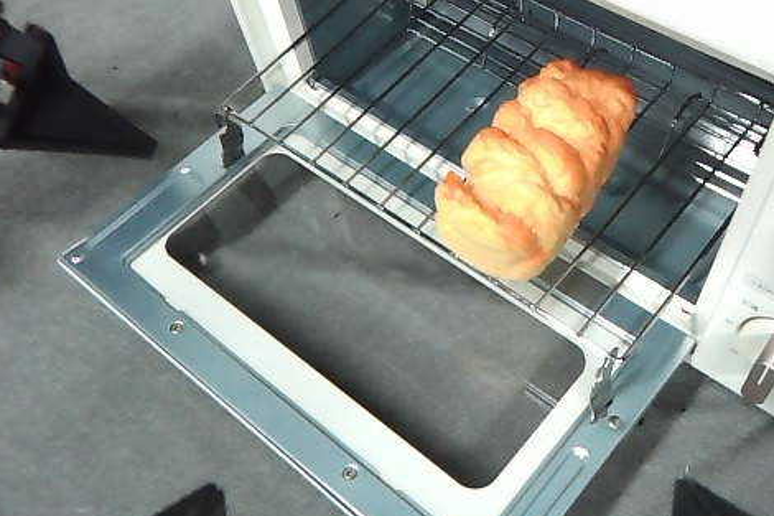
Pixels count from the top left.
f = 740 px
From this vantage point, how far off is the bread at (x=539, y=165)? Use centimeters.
31.3

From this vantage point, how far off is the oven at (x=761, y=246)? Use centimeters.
26.7

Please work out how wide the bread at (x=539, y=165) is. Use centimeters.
5.5

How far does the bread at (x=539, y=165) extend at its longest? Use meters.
0.100

